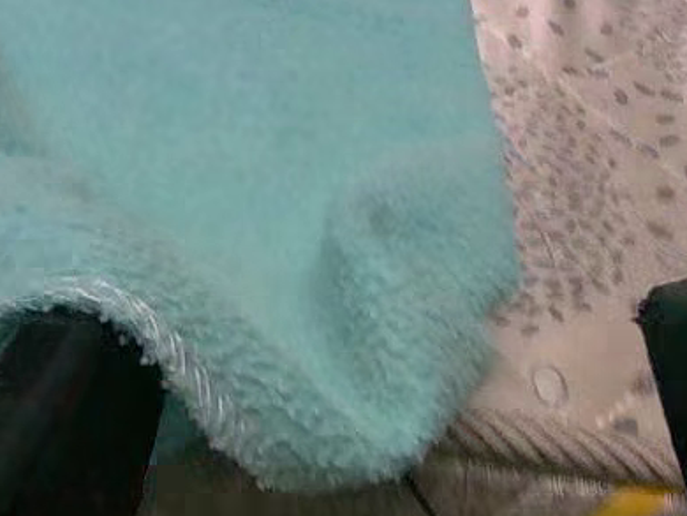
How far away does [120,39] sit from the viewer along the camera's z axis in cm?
21.1

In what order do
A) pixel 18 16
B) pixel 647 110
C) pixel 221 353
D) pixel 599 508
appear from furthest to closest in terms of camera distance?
pixel 647 110, pixel 18 16, pixel 599 508, pixel 221 353

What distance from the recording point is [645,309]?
0.103m

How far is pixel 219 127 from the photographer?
0.192m

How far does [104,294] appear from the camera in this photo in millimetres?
78

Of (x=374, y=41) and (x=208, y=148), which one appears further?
(x=374, y=41)

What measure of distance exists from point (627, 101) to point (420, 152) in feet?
0.307

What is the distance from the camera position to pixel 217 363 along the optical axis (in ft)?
0.298

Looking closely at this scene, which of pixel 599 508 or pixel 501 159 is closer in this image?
pixel 599 508

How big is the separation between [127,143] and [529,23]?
0.165 meters

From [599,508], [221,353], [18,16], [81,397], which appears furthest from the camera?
[18,16]

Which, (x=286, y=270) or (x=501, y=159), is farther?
(x=501, y=159)

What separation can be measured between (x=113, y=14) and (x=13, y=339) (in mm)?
172

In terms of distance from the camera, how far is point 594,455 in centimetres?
16.1

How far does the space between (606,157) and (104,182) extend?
0.503 ft

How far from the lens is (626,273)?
198 millimetres

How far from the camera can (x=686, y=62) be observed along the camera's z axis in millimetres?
273

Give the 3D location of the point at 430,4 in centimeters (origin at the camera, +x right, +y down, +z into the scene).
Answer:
(3.2, -9.2, 26.2)

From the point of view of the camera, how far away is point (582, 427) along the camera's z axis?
0.165 m

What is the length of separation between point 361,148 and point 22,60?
9.5 cm

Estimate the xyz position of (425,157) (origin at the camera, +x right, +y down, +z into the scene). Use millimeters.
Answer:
(24, -29, 205)

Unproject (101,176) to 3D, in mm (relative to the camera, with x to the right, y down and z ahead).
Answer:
(-58, -19, 172)

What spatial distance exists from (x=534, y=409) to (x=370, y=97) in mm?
105
